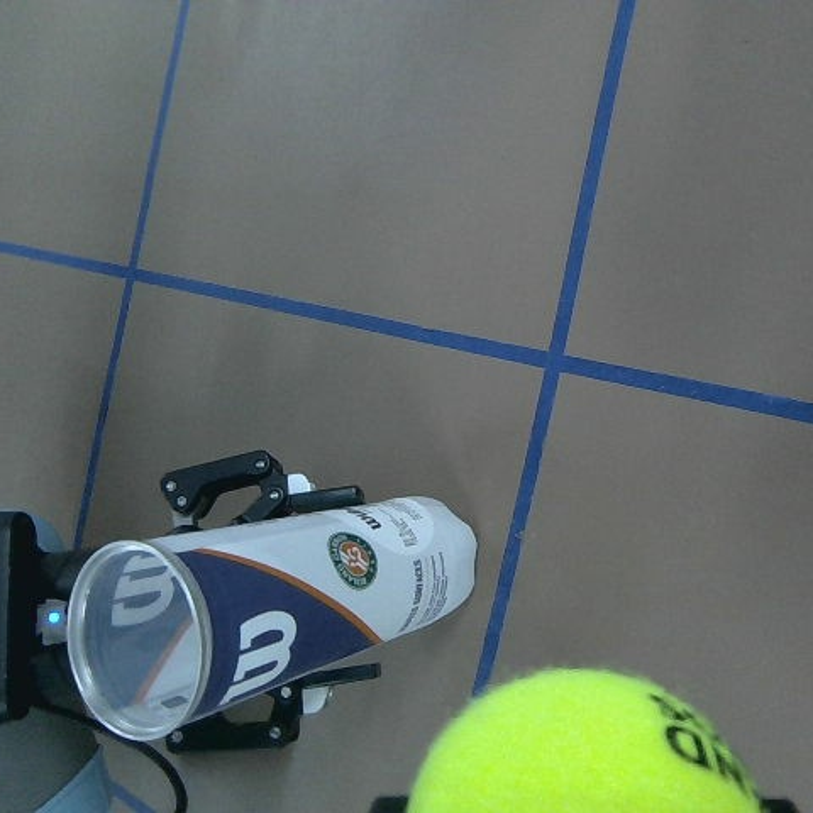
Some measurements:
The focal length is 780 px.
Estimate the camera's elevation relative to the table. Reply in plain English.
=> The camera is at 409 millimetres.
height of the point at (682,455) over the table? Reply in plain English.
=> It's 0 millimetres up.
